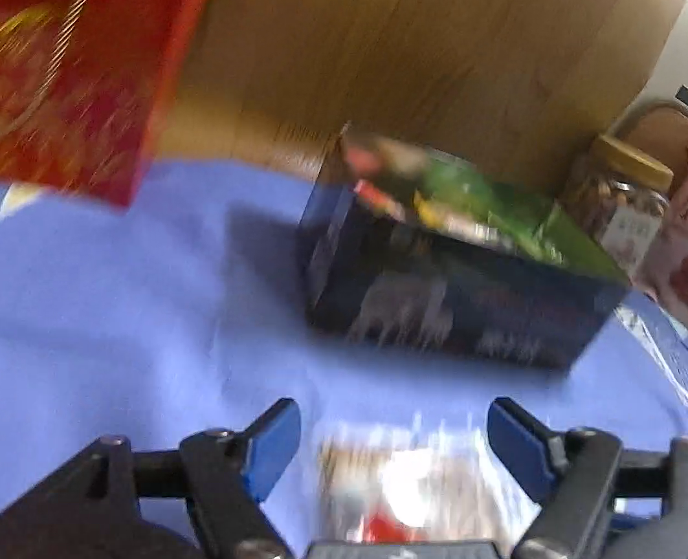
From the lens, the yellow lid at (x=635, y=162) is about 37.0 centimetres away.
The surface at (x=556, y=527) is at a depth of 6.0 centimetres.
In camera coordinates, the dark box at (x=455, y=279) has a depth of 24.5 centimetres.
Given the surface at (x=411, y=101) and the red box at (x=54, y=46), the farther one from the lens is the surface at (x=411, y=101).
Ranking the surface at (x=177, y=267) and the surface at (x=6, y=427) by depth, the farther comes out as the surface at (x=177, y=267).
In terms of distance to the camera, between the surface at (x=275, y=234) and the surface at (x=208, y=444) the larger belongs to the surface at (x=275, y=234).
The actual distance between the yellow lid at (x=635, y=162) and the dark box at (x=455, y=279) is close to 26.3 centimetres.
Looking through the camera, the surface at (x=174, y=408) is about 18.3 centimetres away.
